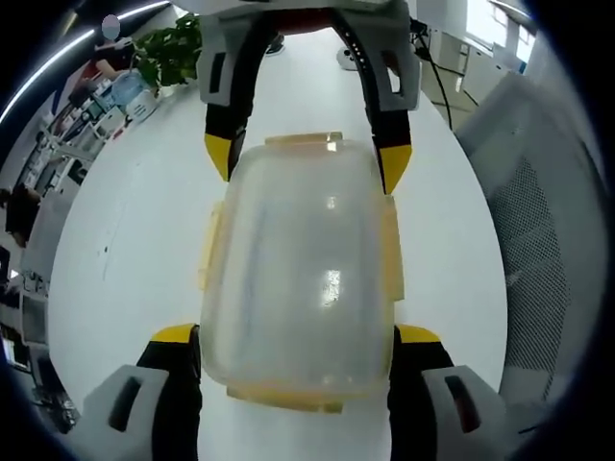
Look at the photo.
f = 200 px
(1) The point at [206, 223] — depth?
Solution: 217 millimetres.
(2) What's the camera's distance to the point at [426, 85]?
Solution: 1594 millimetres.
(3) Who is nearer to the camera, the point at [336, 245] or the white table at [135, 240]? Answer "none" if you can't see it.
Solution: The point at [336, 245].
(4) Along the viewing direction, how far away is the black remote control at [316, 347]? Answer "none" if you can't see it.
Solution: none
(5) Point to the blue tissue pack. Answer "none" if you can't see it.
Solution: none
